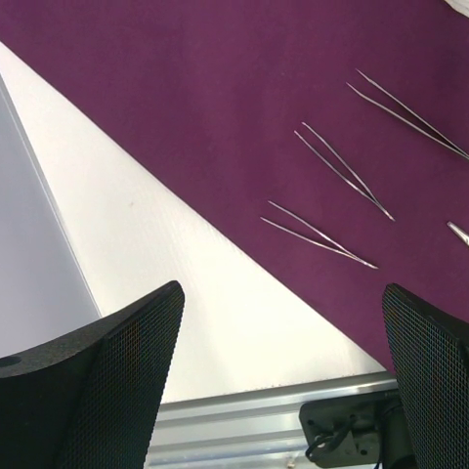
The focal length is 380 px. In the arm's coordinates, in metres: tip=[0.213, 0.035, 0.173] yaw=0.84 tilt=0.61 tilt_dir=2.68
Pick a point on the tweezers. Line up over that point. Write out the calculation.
Tweezers: at (438, 137)
Going straight down, the gripper lands at: (321, 209)
Error right in the picture ≈ 0.082 m
Error up in the picture ≈ 0.056 m
Picture right, in the arm's axes = (cos(yaw), sin(yaw)) = (cos(0.84), sin(0.84)) = (0.667, 0.745)
Picture up, in the arm's axes = (-sin(yaw), cos(yaw)) = (-0.745, 0.667)
Move = error right · picture right + error up · picture up = 0.082 · (0.667, 0.745) + 0.056 · (-0.745, 0.667) = (0.013, 0.098) m
Goal = tip + move = (0.213, 0.035) + (0.013, 0.098) = (0.226, 0.133) m
Distance to move = √(0.013² + 0.098²) = 0.099 m
Already lined up (within 0.02 m)? 0.099 ≥ 0.02, so no
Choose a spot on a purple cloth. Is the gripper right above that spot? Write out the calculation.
Purple cloth: at (203, 87)
Going straight down, the gripper lands at: (321, 209)
Error right in the picture ≈ -0.092 m
Error up in the picture ≈ 0.092 m
Picture right, in the arm's axes = (cos(yaw), sin(yaw)) = (cos(0.84), sin(0.84)) = (0.667, 0.745)
Picture up, in the arm's axes = (-sin(yaw), cos(yaw)) = (-0.745, 0.667)
Move = error right · picture right + error up · picture up = -0.092 · (0.667, 0.745) + 0.092 · (-0.745, 0.667) = (-0.130, -0.007) m
Goal = tip + move = (0.213, 0.035) + (-0.130, -0.007) = (0.083, 0.028) m
Distance to move = √((-0.130)² + (-0.007)²) = 0.130 m
Lined up (within 0.02 m)? 0.130 ≥ 0.02, so no
